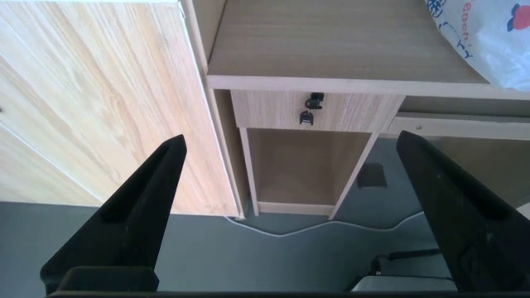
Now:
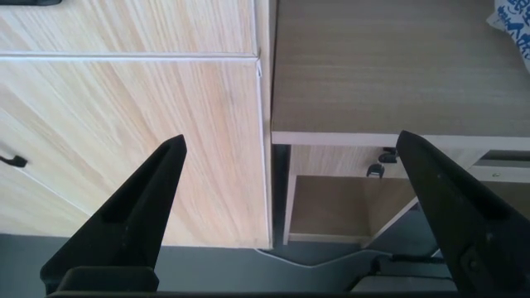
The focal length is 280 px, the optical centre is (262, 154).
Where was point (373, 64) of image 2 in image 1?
[307, 24]
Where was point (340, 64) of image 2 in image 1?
[278, 24]
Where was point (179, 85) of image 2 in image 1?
[119, 27]
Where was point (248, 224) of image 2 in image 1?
[212, 185]
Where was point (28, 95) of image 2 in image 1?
out of view
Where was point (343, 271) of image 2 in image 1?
[309, 240]
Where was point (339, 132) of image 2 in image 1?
[264, 76]
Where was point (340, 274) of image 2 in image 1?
[307, 242]
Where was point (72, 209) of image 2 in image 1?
[51, 168]
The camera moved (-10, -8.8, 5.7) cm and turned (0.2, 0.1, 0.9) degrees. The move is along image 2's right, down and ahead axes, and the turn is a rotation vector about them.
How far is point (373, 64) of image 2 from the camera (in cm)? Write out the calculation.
Match in image 1: (307, 24)
Lens distortion: small
Without the rotation = (307, 24) rotated by (-0.2, -0.1, -0.9) degrees = (304, 25)
Parallax in x = 304 - 373 = -69 px
Pixels from centre = 304 - 262 = 42 px
Depth = (focal length * move right - pixels from centre * move ahead) / parallax = (280 * (-10) - 42 * 5.7) / (-69) = (-2800 - 239.4) / (-69) = -3039.4 / (-69) = 44.0 cm
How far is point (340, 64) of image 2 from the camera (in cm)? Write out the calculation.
Match in image 1: (278, 24)
Lens distortion: small
Without the rotation = (278, 24) rotated by (-0.2, -0.1, -0.9) degrees = (275, 25)
Parallax in x = 275 - 340 = -65 px
Pixels from centre = 275 - 262 = 13 px
Depth = (focal length * move right - pixels from centre * move ahead) / parallax = (280 * (-10) - 13 * 5.7) / (-65) = (-2800 - 74.1) / (-65) = -2874.1 / (-65) = 44.2 cm
